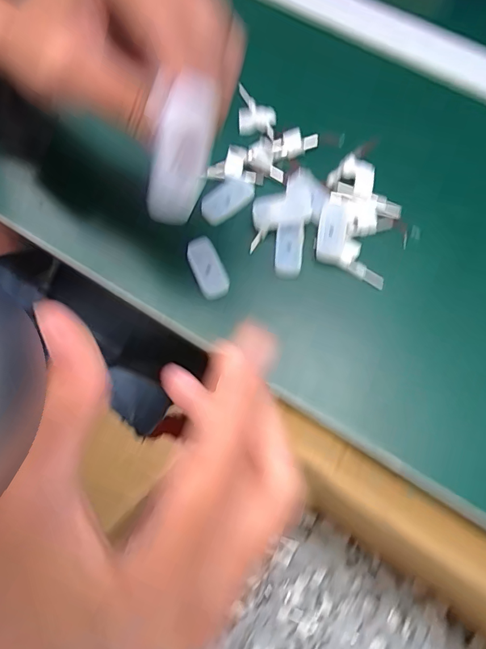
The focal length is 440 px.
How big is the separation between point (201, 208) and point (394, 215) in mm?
153

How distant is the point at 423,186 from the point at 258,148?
0.30 m

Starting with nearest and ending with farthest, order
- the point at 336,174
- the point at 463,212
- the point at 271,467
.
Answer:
the point at 271,467 < the point at 336,174 < the point at 463,212

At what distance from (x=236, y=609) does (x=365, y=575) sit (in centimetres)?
19.8

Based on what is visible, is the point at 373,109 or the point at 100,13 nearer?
the point at 100,13

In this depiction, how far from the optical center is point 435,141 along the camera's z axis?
18.83 inches

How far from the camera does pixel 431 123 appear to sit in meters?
0.46

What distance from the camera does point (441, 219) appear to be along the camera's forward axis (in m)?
0.58

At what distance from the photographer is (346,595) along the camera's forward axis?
64.3cm

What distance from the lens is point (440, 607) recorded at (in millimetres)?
582

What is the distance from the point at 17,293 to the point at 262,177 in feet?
1.02

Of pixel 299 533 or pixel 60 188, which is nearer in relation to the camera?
pixel 60 188

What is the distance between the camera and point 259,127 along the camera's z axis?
1.230ft

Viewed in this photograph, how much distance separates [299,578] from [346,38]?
67.2 centimetres

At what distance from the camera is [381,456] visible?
29.7 cm

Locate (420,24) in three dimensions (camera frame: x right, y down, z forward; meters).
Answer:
(0.176, -0.297, 0.434)

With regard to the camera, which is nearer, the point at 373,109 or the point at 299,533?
the point at 373,109

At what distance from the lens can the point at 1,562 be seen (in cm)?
14.5

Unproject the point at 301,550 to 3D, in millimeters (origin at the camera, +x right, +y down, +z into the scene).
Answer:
(86, 330, 638)

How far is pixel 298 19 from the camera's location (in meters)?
0.43

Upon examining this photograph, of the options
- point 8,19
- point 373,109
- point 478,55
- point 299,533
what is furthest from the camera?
point 299,533

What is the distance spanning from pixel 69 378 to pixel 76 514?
4.3 cm

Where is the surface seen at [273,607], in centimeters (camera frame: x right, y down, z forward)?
(4.4, 40.5, 62.8)
